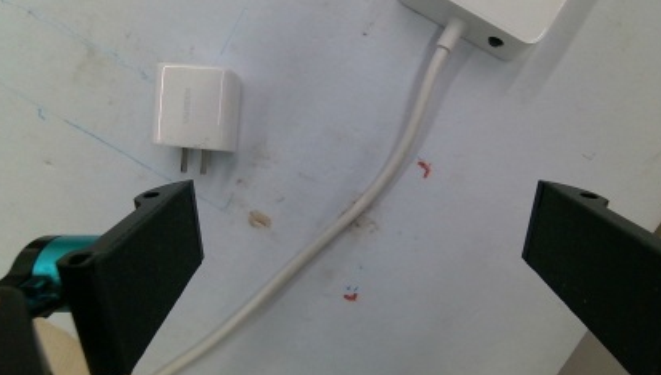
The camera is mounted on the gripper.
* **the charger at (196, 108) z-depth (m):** 0.205
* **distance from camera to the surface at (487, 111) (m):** 0.219
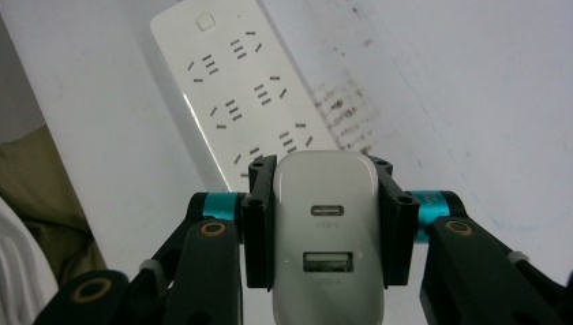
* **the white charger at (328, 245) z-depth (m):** 0.081
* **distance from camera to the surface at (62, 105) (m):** 0.270
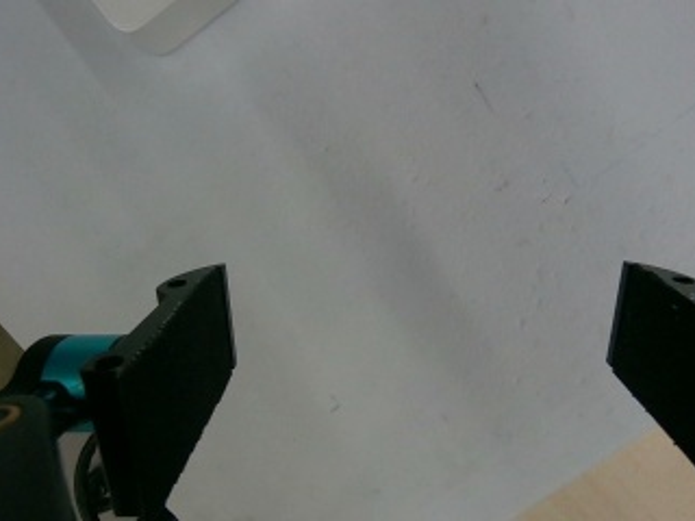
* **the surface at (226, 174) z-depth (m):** 0.209
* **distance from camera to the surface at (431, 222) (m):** 0.209
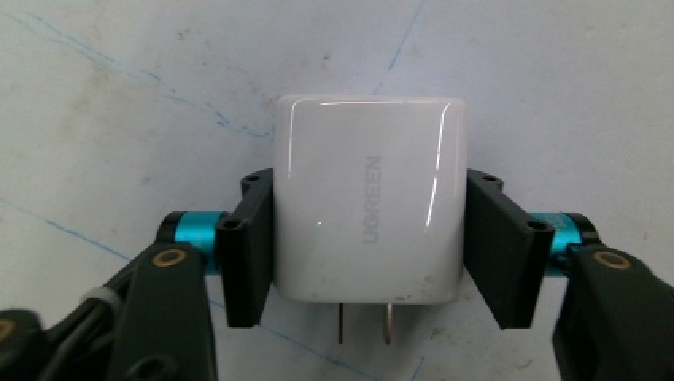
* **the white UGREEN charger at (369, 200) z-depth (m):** 0.071
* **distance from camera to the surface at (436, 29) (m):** 0.105
